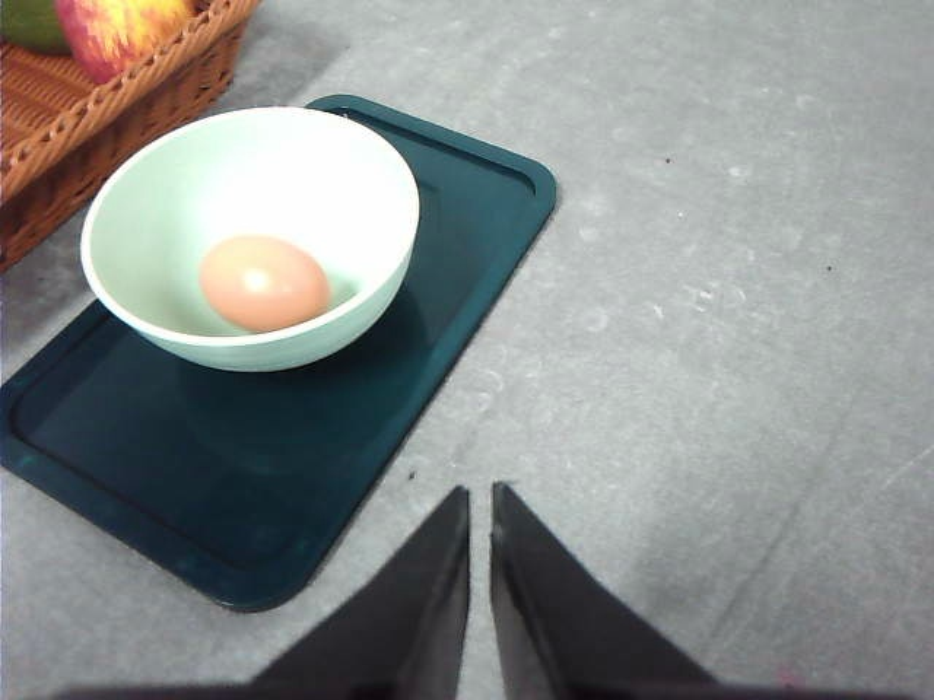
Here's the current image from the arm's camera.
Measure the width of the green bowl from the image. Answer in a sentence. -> The real width of the green bowl is roughly 124 mm.
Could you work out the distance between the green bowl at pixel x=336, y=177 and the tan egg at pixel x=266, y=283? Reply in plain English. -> Straight-line distance, the green bowl to the tan egg: 68 mm.
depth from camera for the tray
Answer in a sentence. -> The scene depth at the tray is 310 mm.
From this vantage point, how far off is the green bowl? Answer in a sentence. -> From where the picture was taken, the green bowl is about 307 mm away.
